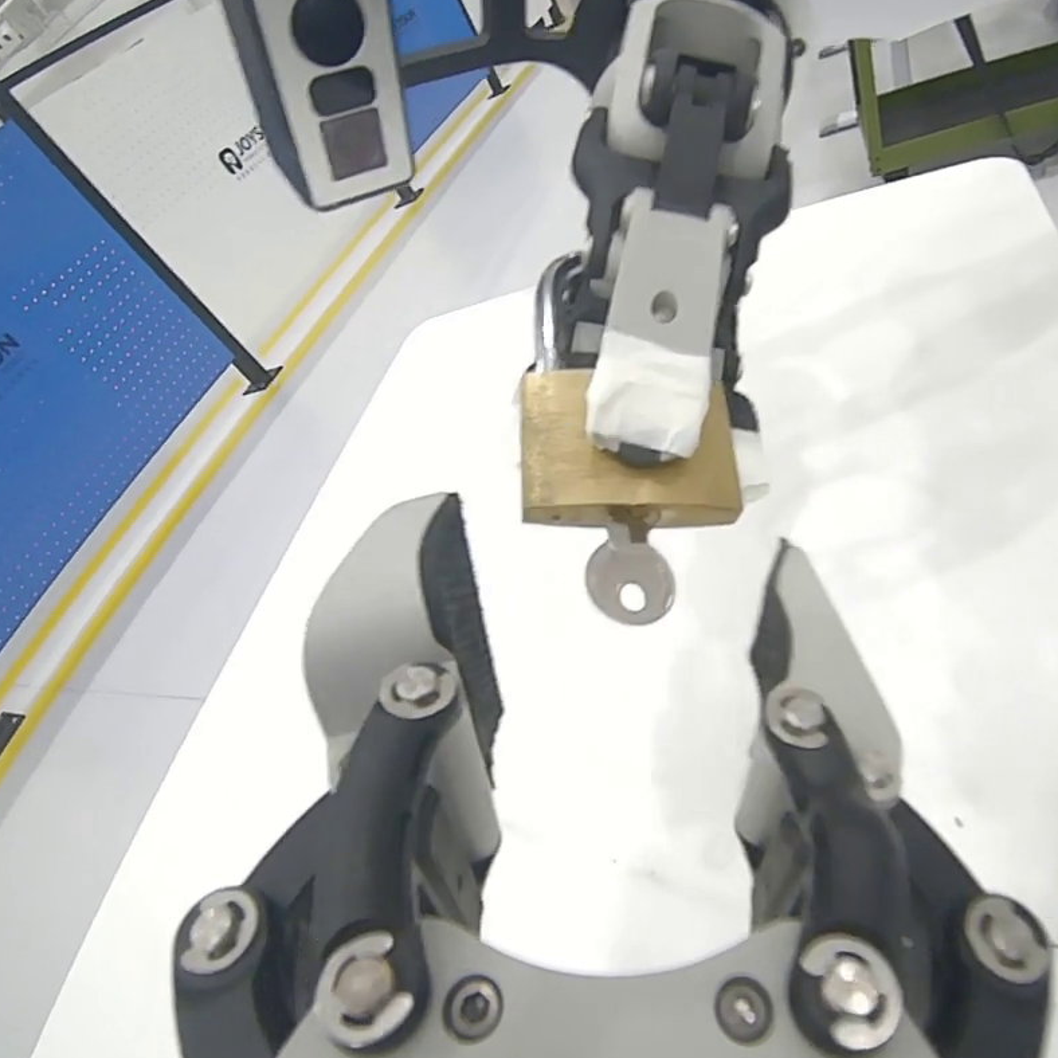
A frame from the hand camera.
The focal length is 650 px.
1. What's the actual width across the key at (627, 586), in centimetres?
2cm
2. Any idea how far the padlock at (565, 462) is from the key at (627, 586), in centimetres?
About 3cm apart.
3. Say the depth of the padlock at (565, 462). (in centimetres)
It's roughly 13cm from the lens.
